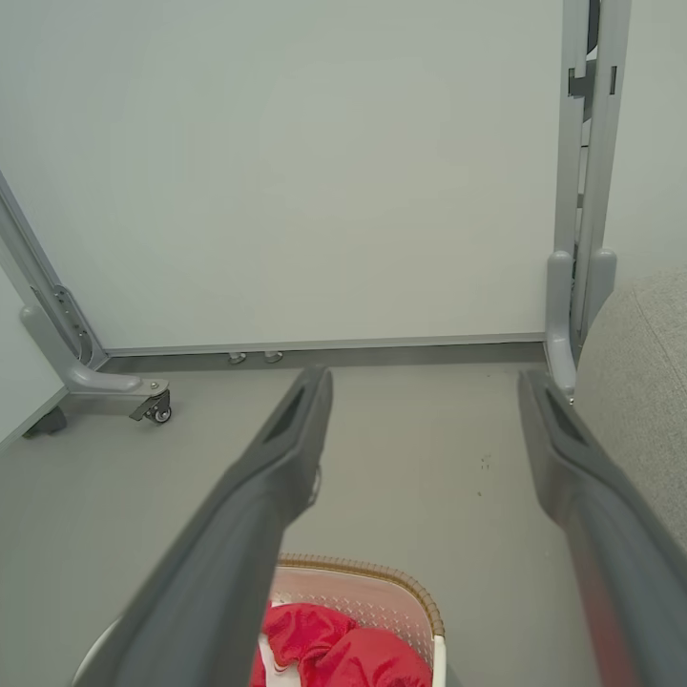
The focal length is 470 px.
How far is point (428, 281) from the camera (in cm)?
83.2
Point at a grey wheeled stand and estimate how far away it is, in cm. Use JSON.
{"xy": [87, 383], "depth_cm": 88.5}
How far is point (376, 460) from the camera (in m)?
0.757
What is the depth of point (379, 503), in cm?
68.9
